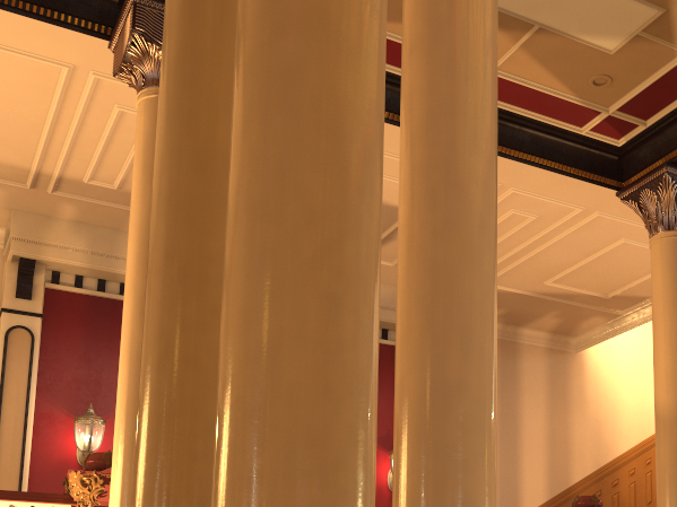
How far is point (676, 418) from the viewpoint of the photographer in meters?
7.67

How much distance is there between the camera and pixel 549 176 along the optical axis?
953 cm

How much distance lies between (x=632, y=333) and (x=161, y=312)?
1254 centimetres

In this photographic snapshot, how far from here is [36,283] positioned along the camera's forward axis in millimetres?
10974

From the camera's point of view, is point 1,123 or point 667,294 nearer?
point 667,294

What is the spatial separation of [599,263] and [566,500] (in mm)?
3641

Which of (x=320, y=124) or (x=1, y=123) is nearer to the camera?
(x=320, y=124)

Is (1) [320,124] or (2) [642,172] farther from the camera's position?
(2) [642,172]

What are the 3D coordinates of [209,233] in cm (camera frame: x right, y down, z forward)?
(-37, -5, 302)

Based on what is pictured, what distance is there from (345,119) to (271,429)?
72 cm

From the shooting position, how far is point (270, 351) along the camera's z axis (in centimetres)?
209

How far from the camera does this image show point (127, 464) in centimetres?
588

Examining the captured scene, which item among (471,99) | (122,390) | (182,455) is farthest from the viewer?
(122,390)

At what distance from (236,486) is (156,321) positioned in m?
1.03

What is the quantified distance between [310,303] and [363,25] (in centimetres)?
69

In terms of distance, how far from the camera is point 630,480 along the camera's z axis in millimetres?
13554

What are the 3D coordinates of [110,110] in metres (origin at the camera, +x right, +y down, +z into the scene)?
(-1.85, -1.11, 8.96)

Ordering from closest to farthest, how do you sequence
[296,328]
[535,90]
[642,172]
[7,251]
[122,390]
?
[296,328], [122,390], [535,90], [642,172], [7,251]

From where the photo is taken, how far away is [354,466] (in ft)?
6.70

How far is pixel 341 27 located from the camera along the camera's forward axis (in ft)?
7.83

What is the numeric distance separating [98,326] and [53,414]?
1080 millimetres

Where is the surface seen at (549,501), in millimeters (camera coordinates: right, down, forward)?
(2874, 3316, 12890)

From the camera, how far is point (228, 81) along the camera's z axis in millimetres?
3209
